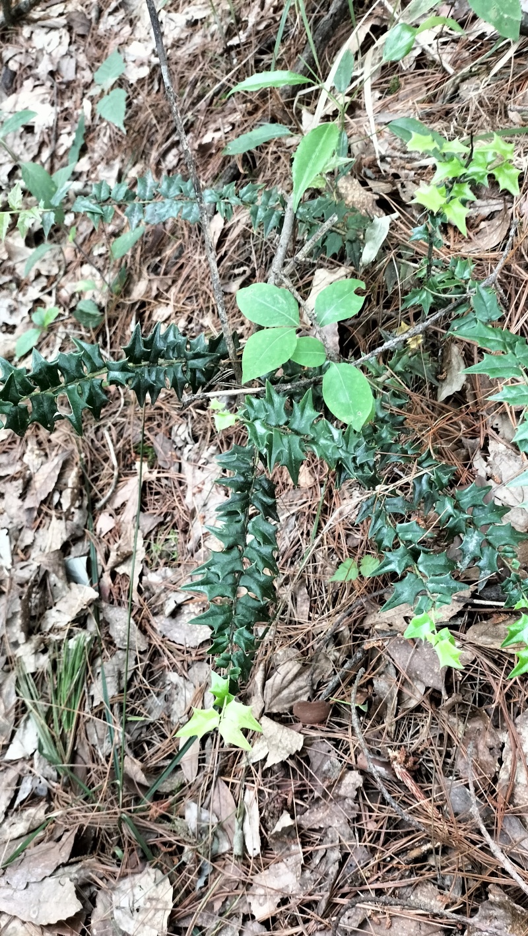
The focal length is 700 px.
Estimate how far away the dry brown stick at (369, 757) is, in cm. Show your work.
Edges: (359, 670), (421, 831)
True size ≈ 12.5 cm
Size in the image = √((421 − 359)² + (831 − 670)²) = 173 px
Distance from the camera = focal length × true size ÷ size in the image = 700 × 12.5 ÷ 173 = 50.6 cm
